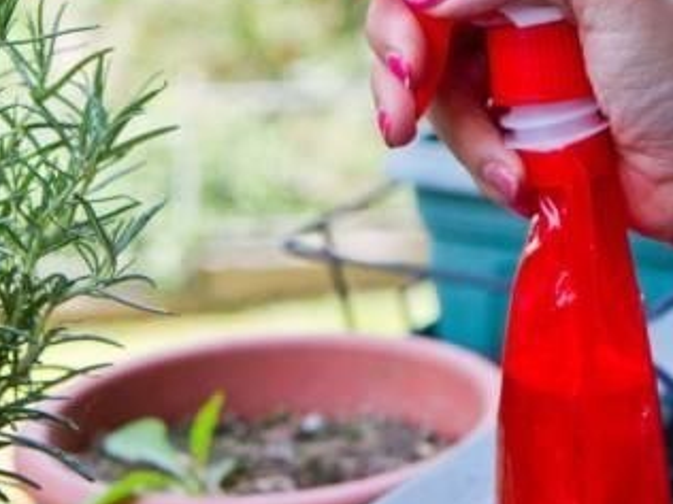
Q: Can you measure the bottle cap at pixel (535, 64) to the small green seedling at pixel (162, 460)?
[A] 27.3 cm [B] 19.4 cm
A: A
Q: What's the depth to the small green seedling?
[A] 86.8 cm [B] 30.4 cm [C] 43.1 cm [D] 61.2 cm
A: A
Q: Grasp planning: width of the bottle cap at pixel (535, 64)?
[A] 13.4 cm [B] 6.3 cm [C] 2.9 cm [D] 28.6 cm
A: C
